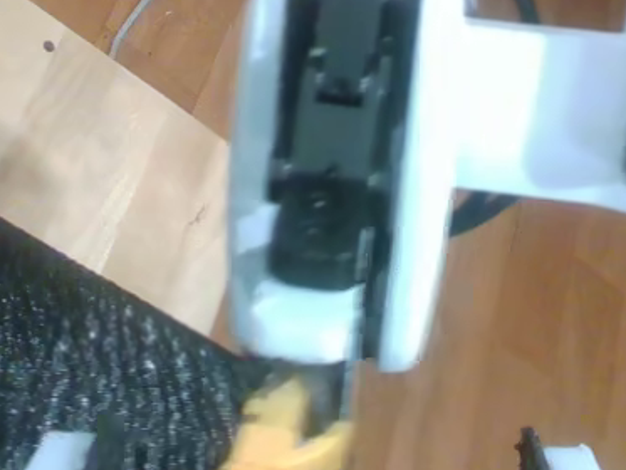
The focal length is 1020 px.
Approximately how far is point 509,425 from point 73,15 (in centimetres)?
119.9

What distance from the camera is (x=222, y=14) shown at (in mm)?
1979

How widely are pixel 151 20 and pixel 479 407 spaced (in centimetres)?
100.8

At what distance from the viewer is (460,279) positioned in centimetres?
216.3

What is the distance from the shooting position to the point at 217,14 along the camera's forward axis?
6.471ft

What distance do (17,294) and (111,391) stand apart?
7.1cm

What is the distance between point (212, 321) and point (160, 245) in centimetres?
6.6

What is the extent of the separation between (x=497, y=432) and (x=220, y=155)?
1.51 meters

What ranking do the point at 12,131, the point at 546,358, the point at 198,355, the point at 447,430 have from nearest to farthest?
the point at 198,355 → the point at 12,131 → the point at 447,430 → the point at 546,358

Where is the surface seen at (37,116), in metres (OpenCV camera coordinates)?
(-0.179, -0.077, 0.669)

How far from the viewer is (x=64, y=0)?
1739mm

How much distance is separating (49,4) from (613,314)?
60.17 inches

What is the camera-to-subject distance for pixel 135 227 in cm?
69.6

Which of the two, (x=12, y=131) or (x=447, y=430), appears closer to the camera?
(x=12, y=131)

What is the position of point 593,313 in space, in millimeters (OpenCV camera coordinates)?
(670, 187, 2445)

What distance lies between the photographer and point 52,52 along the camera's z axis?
27.08 inches

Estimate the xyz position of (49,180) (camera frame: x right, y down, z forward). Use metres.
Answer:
(-0.170, -0.035, 0.662)

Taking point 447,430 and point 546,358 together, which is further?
point 546,358

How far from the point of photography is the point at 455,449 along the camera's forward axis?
2.03 m

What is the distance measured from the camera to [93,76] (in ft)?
2.31

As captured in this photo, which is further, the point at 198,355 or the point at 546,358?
the point at 546,358

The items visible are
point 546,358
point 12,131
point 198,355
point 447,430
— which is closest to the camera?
point 198,355

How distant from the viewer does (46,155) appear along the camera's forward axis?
66.6 cm
